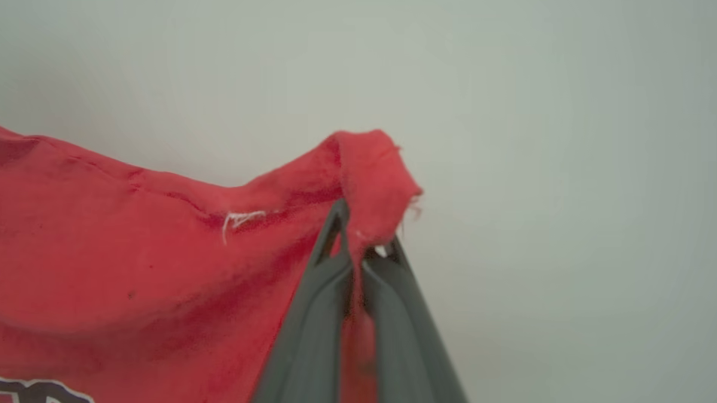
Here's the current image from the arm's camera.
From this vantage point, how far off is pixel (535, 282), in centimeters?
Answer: Roughly 27.4 centimeters.
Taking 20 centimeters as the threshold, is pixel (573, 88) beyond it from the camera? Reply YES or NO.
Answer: YES
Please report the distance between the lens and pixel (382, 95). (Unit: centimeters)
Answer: That's 26.6 centimeters.
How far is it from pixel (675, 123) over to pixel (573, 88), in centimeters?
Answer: Around 8.0 centimeters.
